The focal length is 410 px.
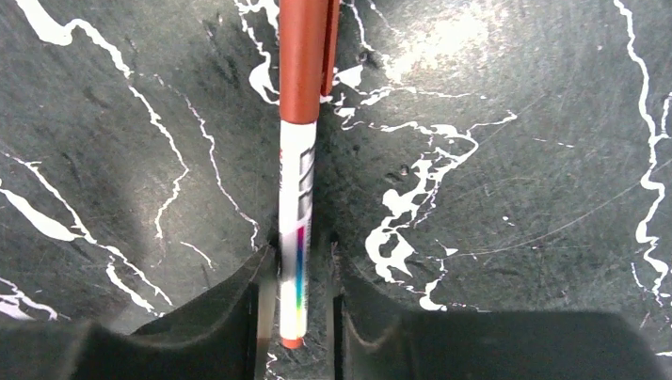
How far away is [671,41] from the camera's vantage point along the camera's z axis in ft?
0.37

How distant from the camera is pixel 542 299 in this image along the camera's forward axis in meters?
0.17

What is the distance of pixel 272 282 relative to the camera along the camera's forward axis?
132mm

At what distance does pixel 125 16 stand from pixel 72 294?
4.61 inches

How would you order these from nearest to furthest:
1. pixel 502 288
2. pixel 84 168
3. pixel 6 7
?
pixel 6 7, pixel 84 168, pixel 502 288

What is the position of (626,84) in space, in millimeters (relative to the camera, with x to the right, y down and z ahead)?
(81, -30, 118)

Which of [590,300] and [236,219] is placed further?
[590,300]

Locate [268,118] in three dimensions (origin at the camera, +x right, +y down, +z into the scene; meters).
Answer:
(-0.020, -0.021, 0.122)

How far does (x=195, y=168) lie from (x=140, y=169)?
18 mm

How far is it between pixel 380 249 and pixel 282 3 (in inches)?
3.52

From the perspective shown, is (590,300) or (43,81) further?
(590,300)

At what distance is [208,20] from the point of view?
10.7 centimetres

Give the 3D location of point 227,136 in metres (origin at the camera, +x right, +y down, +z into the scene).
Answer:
(-0.033, -0.016, 0.125)

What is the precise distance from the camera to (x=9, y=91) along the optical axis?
11.6 cm

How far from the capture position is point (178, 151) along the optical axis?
0.417ft

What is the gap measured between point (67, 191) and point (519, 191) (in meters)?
0.15

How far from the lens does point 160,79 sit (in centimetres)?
11.5

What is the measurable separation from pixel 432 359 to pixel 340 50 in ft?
0.31

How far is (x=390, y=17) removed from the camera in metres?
0.11

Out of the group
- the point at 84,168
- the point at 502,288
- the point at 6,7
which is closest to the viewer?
the point at 6,7

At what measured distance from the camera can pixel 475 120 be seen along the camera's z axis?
12.4 centimetres

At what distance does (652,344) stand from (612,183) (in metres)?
0.10

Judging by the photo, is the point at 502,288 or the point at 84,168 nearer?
the point at 84,168
